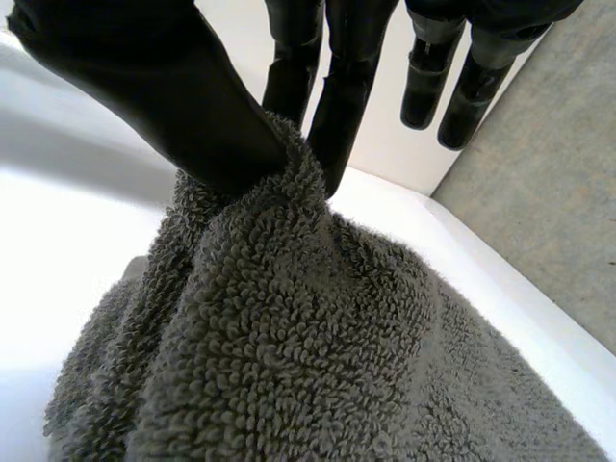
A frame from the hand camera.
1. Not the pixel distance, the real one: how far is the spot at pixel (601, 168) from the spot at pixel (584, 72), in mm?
About 183 millimetres, straight-line.
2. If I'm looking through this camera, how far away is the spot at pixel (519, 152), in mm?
About 718 millimetres from the camera.
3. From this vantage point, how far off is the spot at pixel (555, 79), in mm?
689 millimetres, roughly.
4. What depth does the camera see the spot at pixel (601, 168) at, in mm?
It's about 597 millimetres away.
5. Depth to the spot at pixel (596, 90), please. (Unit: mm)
The spot at pixel (596, 90) sits about 628 millimetres away.
